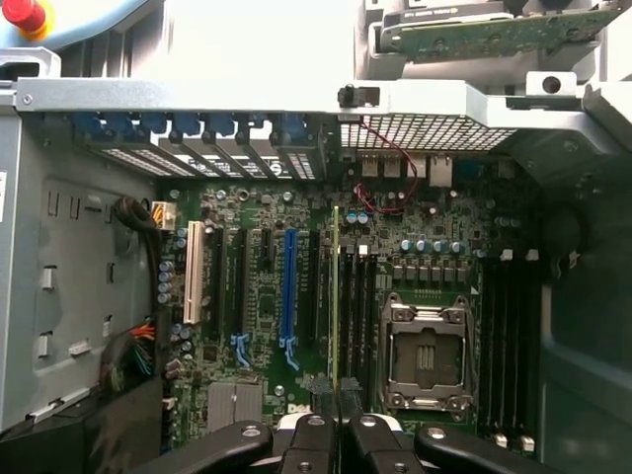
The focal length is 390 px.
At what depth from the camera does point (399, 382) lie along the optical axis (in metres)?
0.320

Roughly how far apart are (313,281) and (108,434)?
17.8 centimetres

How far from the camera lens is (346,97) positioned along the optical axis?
182mm

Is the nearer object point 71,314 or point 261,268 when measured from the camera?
point 71,314

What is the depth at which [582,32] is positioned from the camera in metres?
0.284

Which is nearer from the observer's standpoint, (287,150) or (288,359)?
(287,150)

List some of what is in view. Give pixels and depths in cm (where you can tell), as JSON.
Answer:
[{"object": "CPU socket", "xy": [426, 355], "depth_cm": 32.1}, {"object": "ram", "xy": [335, 296]}]

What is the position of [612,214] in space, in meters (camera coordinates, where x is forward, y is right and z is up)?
(0.239, 0.185, 0.017)

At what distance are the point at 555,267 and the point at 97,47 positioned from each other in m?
0.454

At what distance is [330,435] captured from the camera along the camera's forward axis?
0.093 meters

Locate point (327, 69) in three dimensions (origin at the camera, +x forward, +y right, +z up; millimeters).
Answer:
(358, 11, 159)

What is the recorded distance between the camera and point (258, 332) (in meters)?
0.334

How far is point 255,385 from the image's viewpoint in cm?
32.9

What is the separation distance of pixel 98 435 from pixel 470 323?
0.278 m

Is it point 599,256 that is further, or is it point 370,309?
point 370,309

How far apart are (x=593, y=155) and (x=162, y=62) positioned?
0.359 metres

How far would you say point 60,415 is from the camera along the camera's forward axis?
22.5cm

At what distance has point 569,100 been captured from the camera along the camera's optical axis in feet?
0.635
